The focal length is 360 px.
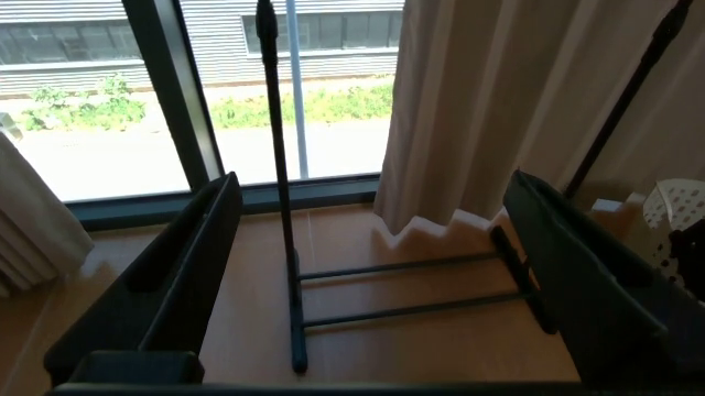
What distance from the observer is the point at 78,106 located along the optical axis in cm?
115.6

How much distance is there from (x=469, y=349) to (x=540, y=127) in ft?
2.41

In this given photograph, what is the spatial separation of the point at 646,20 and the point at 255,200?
52.93 inches

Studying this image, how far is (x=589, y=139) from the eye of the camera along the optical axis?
1.17 meters

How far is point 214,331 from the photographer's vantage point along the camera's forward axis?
110.6 centimetres

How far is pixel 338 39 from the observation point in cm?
112.8

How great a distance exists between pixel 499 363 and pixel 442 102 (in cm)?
78.6

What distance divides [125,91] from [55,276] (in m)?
0.64

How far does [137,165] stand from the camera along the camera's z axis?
131.8cm

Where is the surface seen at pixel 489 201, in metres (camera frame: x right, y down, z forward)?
(0.516, 0.011, 1.313)

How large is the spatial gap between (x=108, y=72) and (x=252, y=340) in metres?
0.95

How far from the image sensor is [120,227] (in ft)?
4.50

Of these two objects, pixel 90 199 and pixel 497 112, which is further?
pixel 90 199

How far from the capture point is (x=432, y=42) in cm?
87.5

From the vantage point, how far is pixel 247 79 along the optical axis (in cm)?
115.5

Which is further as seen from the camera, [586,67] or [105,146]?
[105,146]

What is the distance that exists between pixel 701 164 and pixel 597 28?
0.85 meters

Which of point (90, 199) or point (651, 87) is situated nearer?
point (651, 87)

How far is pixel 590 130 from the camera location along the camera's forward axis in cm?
114.1

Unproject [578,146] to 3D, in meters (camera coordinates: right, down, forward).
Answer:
(0.762, -0.172, 1.180)

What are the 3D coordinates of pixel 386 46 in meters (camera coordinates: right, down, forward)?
(0.124, -0.502, 1.183)
